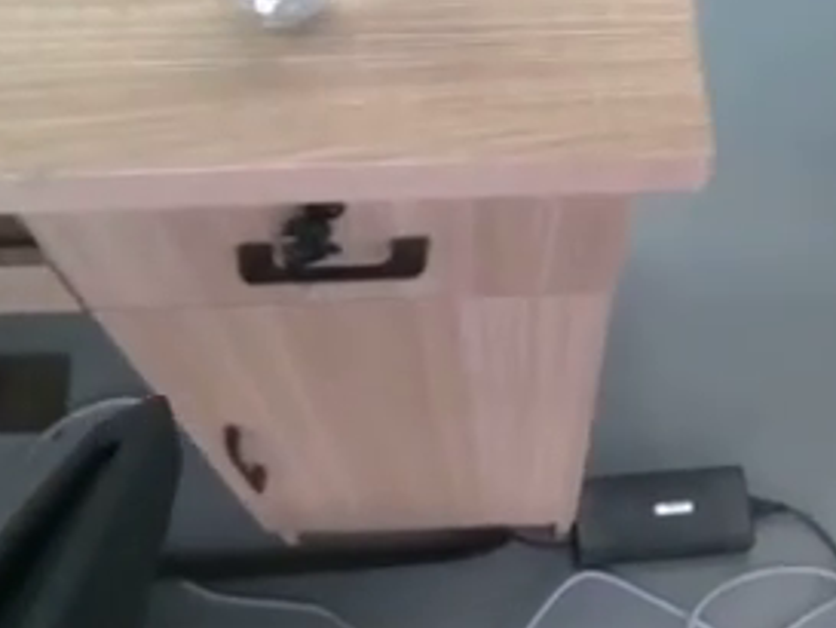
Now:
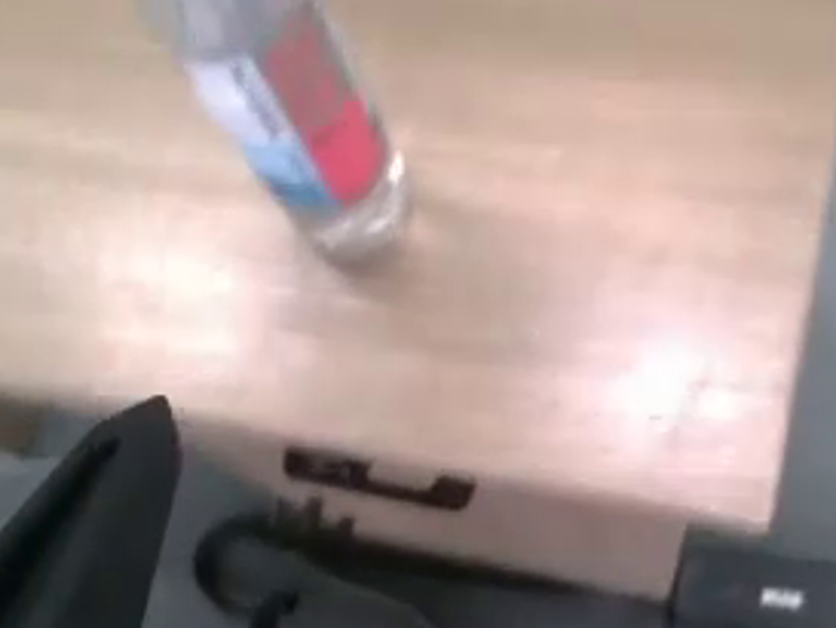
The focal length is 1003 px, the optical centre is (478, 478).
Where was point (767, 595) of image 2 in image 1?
[659, 509]
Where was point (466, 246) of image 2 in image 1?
[396, 2]
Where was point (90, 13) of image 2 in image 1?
out of view
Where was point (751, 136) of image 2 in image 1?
out of view
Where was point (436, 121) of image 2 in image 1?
out of view
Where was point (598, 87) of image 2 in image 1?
out of view
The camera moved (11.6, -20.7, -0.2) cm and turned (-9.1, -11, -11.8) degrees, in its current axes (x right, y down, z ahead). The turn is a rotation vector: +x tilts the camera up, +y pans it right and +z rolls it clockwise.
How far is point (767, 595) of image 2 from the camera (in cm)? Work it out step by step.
Match in image 1: (659, 509)
Lens distortion: small
With the camera's turn undone = (659, 509) rotated by (9.1, 11, 11.8) degrees = (874, 406)
Disparity in y = 406 - 595 = -189 px
Pixels from centre = 406 - 478 = -72 px
Depth = (focal length × move down - pixels from centre × move ahead) / disparity = (1003 × (-20.7) - (-72) × (-0.2)) / (-189) = (-20762.1 - 14.4) / (-189) = -20776.5 / (-189) = 109.9 cm
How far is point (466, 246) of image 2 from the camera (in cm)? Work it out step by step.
Match in image 1: (396, 2)
Lens distortion: small
With the camera's turn undone = (396, 2) rotated by (9.1, 11, 11.8) degrees = (718, -205)
Disparity in y = -205 - 246 = -451 px
Pixels from centre = -205 - 478 = -683 px
Depth = (focal length × move down - pixels from centre × move ahead) / disparity = (1003 × (-20.7) - (-683) × (-0.2)) / (-451) = (-20762.1 - 136.6) / (-451) = -20898.7 / (-451) = 46.3 cm
